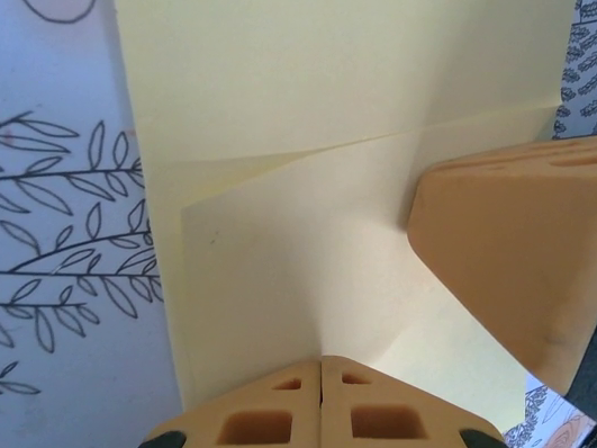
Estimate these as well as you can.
straight-line distance point column 117, row 350 to point column 151, row 374 (cm):
0.8
straight-line distance point column 342, row 248 to point column 340, row 163 (cm):
1.7
straight-line distance point column 381, row 325 to point column 425, row 402 (cm):
2.9
measured depth of point column 342, row 248 (cm):
8.6
distance from camera to point column 151, row 374 (cm):
7.5
sensor-to-point column 381, row 325 distance (cm):
9.9
measured depth of point column 117, row 350 (cm):
7.1
